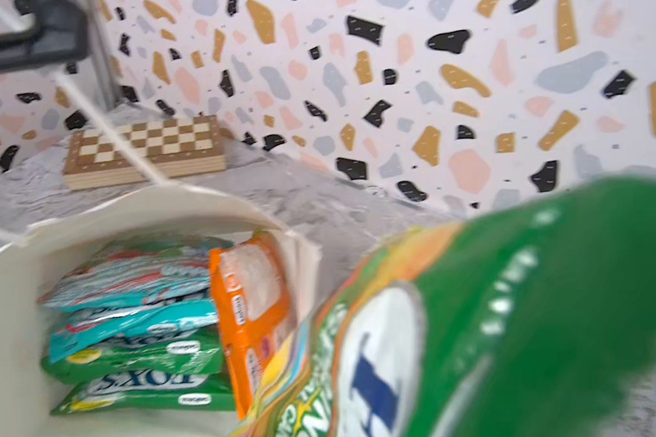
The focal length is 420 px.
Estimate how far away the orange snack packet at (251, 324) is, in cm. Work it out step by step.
Physical size ≈ 5.2 cm
Edge pixels: (219, 331), (294, 316)
Apparent size = √((294 - 219)² + (331 - 316)²) = 76 px
Depth = focal length · physical size / apparent size = 420 · 5.2 / 76 = 28.7 cm
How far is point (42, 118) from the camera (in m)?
0.773
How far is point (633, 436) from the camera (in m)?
0.385
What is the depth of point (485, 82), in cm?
50.1
